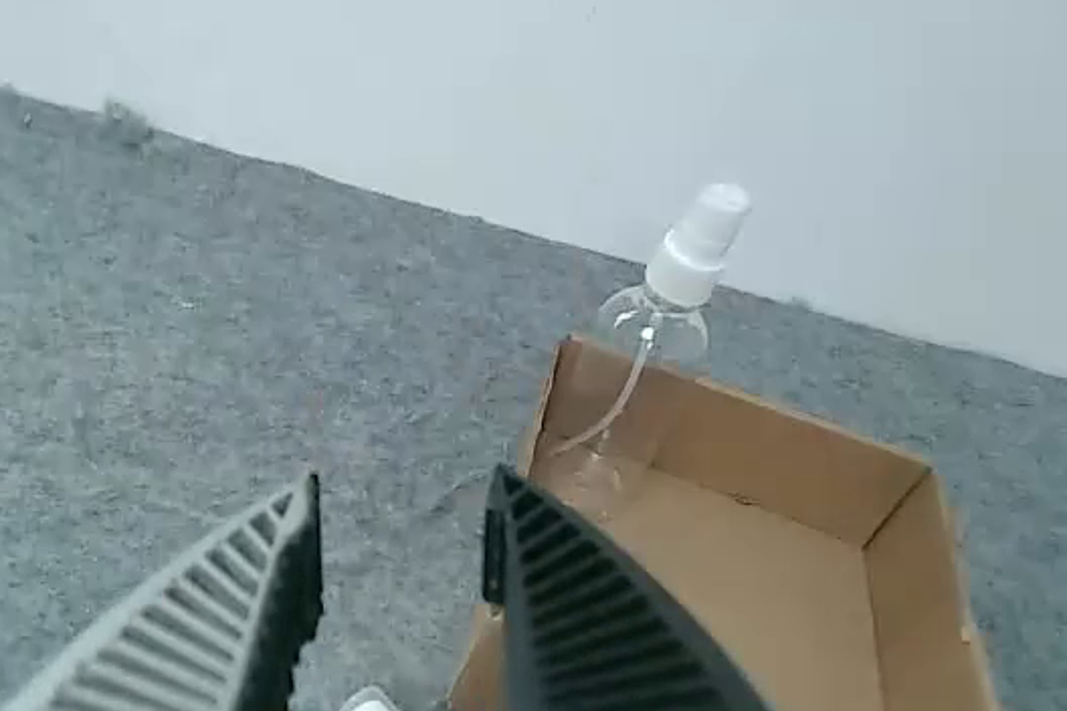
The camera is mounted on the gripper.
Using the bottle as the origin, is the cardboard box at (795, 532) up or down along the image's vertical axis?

Down.

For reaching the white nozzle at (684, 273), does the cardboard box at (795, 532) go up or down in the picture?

Up.

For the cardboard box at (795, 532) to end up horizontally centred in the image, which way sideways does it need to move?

Left.

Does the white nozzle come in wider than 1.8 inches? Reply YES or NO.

NO.

